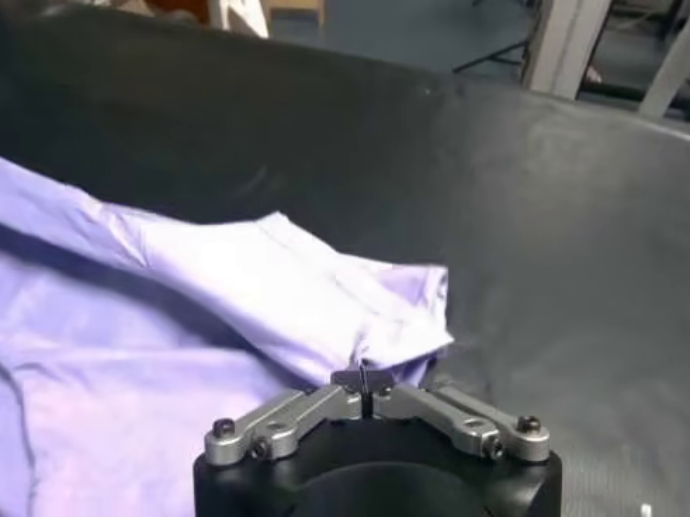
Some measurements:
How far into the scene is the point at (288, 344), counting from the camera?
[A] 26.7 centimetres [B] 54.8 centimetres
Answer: A
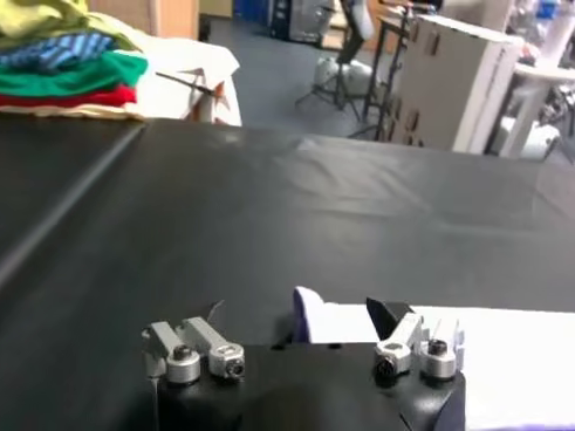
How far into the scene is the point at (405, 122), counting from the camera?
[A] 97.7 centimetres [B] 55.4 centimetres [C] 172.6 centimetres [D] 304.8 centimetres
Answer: C
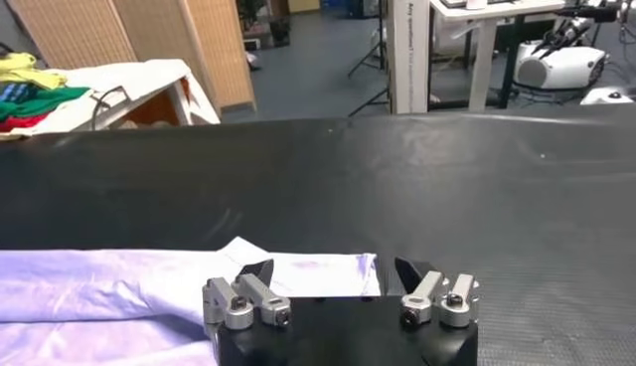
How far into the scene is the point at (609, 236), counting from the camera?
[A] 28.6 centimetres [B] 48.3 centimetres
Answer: A
